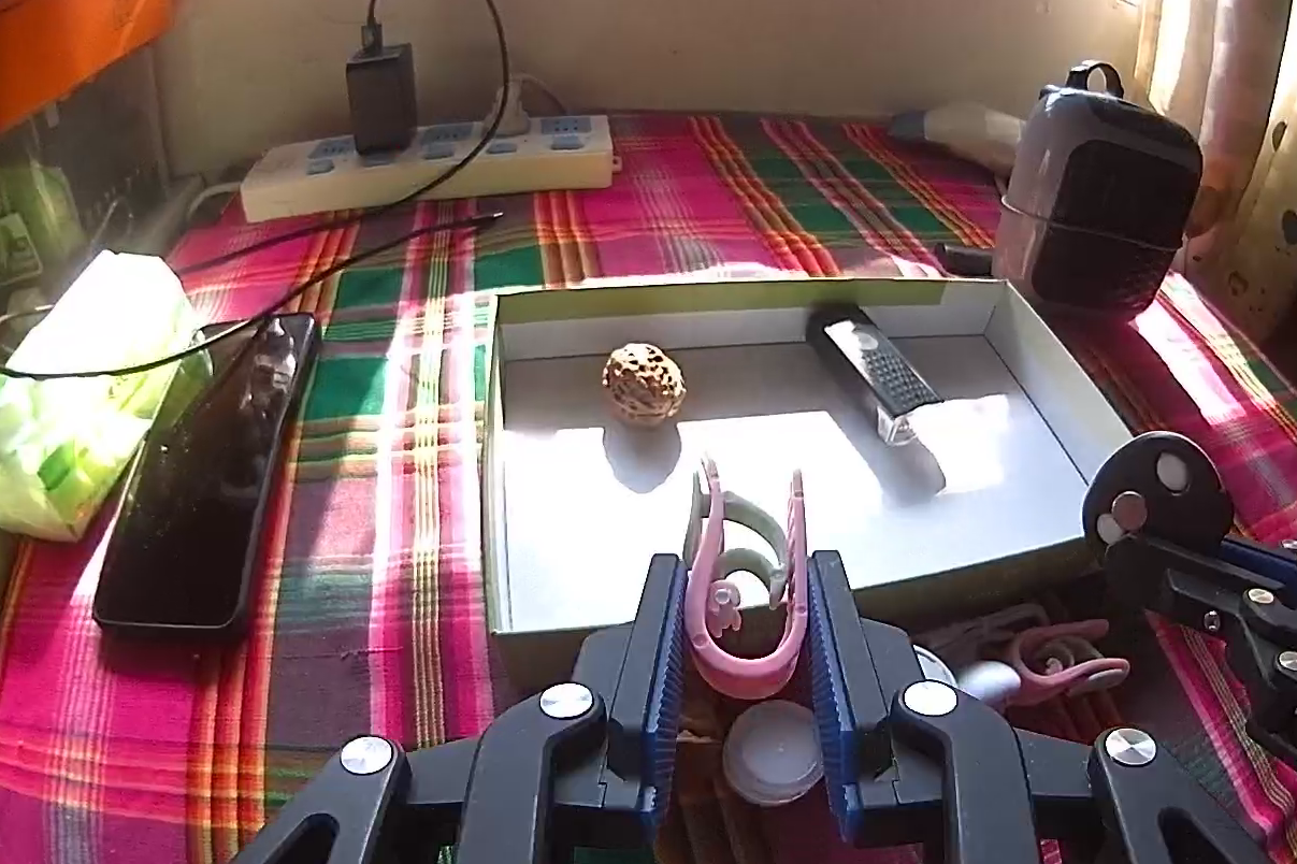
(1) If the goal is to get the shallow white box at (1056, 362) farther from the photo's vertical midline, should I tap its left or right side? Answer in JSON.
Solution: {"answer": "left"}
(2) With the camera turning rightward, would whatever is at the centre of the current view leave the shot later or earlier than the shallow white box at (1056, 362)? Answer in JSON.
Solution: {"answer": "earlier"}
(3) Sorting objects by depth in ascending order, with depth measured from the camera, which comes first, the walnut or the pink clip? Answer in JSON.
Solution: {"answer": "the pink clip"}
